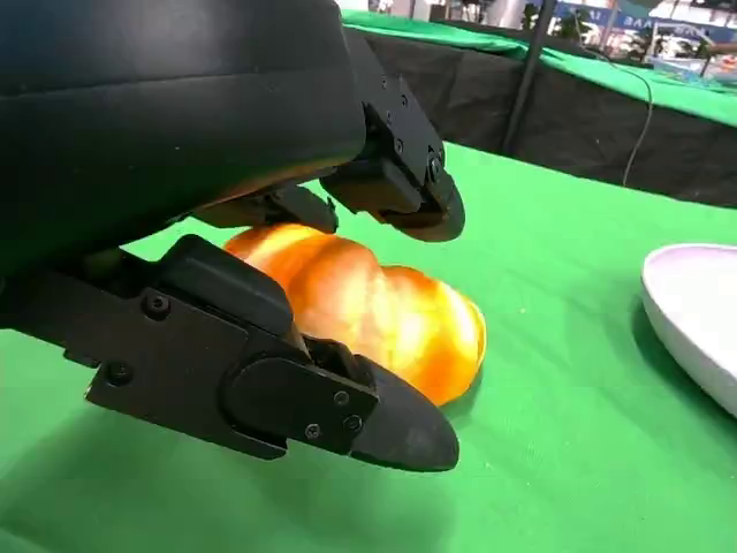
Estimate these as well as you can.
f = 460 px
i need the depth for the bread seen at (380,305) approx. 13.8 centimetres
Which has the larger depth value, the spot at pixel (509,42) or the spot at pixel (237,167)? the spot at pixel (509,42)
Seen from the camera, which is farther off, the spot at pixel (370,296) or the spot at pixel (605,230)? the spot at pixel (605,230)
Find the distance between the spot at pixel (180,175) and the camera. approx. 6.1 centimetres
